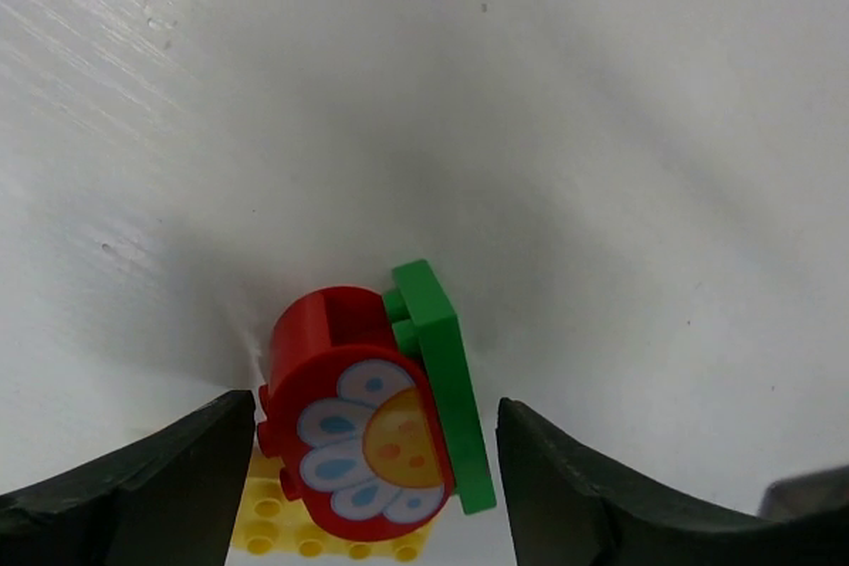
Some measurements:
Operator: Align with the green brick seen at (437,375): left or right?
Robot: Going by the photo, right.
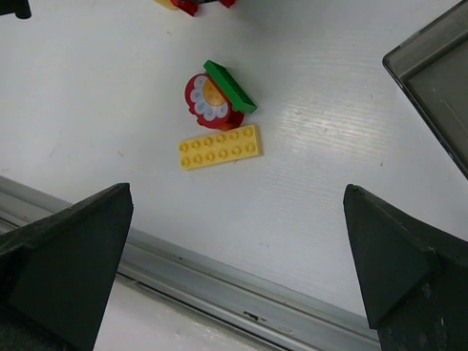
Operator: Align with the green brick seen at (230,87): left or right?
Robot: Going by the photo, left.
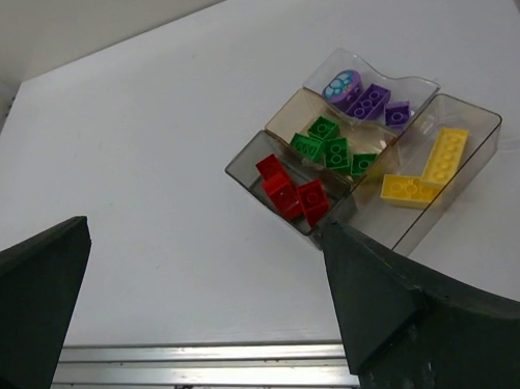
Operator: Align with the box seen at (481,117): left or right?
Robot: Going by the photo, right.
